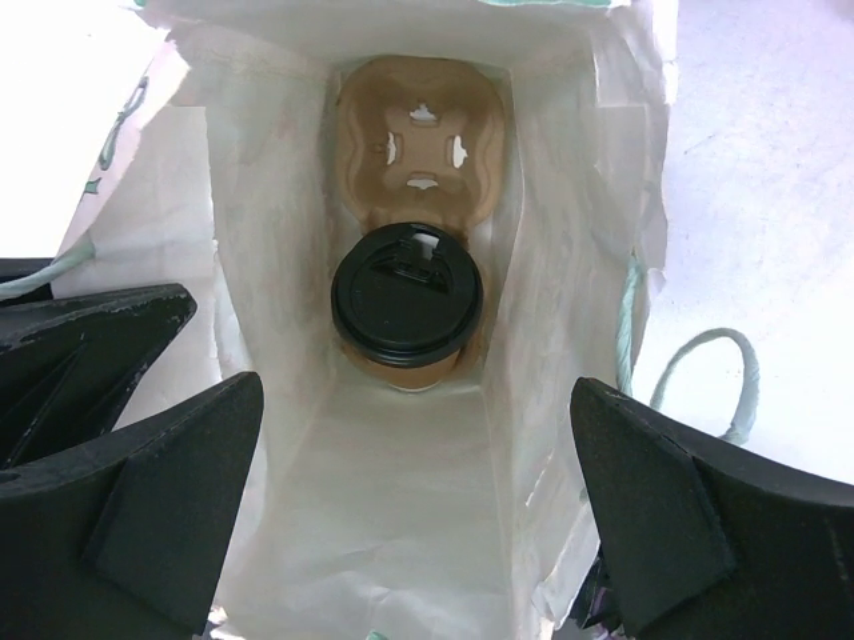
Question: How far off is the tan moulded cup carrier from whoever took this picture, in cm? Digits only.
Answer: 36.7

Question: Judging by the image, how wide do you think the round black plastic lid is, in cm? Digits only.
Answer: 8.7

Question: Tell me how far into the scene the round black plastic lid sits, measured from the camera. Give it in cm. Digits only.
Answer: 30.1

